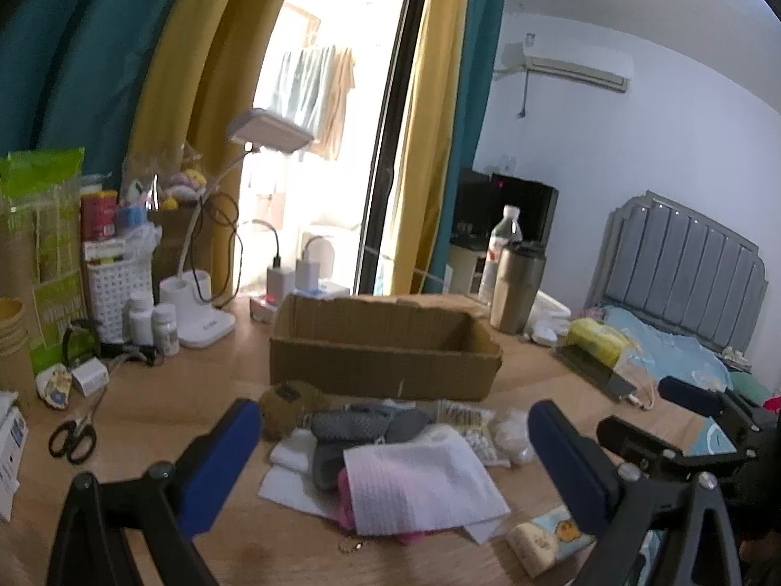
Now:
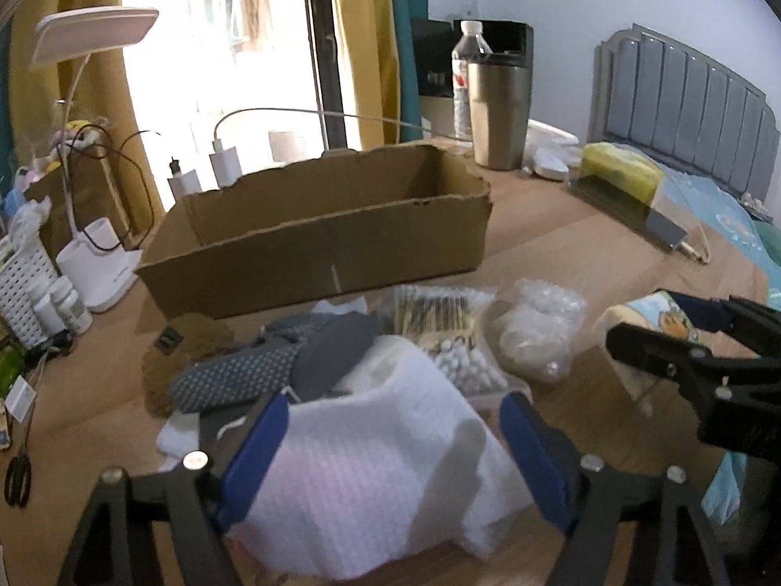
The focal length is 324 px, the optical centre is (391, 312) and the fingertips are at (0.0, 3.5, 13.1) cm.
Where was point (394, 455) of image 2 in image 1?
[444, 475]
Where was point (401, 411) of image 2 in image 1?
[450, 455]
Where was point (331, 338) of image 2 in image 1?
[406, 419]
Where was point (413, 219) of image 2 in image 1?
[454, 364]
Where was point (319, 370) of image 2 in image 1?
[400, 432]
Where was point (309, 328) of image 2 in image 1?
[391, 411]
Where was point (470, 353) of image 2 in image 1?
[481, 438]
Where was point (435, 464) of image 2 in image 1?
[462, 484]
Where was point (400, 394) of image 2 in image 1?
[450, 447]
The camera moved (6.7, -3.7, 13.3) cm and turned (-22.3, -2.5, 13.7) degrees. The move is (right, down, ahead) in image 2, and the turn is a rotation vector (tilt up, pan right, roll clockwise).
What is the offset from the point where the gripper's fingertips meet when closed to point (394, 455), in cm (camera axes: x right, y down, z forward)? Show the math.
Match in image 1: (444, 475)
Lens distortion: too large to triangulate
Estimated depth ≈ 11.8 cm
Right of the camera ≈ 0.1 cm
Down from the camera ≈ 5.6 cm
From the fingertips = (right, down, depth) - fingertips = (0.1, 5.6, 11.8) - (0.0, 3.5, 13.1) = (0.1, 2.1, -1.3) cm
Would closing now pinch that exact spot? maybe
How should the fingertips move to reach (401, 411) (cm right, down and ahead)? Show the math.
Match in image 1: (450, 455)
Lens distortion: too large to triangulate
Estimated depth ≈ 12.1 cm
Right of the camera = (x - centre x) · depth / focal length = (401 - 391) · 12.1 / 324 = 0.4 cm
Down from the camera = (y - centre y) · depth / focal length = (411 - 312) · 12.1 / 324 = 3.7 cm
From the fingertips = (right, down, depth) - fingertips = (0.4, 3.7, 12.1) - (0.0, 3.5, 13.1) = (0.4, 0.2, -1.0) cm
Would closing now pinch that exact spot? yes
